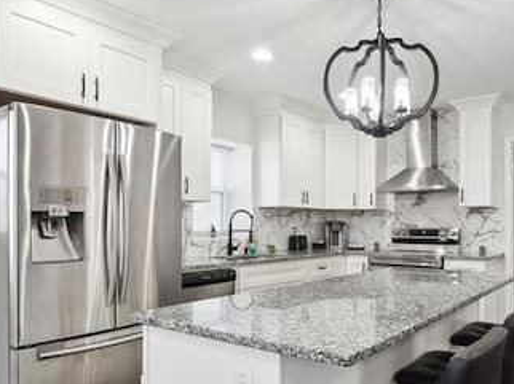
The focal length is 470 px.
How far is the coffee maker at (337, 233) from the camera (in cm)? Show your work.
Edges: (335, 219), (335, 252)
True size ≈ 39.9 cm
Size in the image = 252 - 219 = 33 px
Distance = focal length × true size / size in the image = 470 × 39.9 / 33 = 568.3 cm
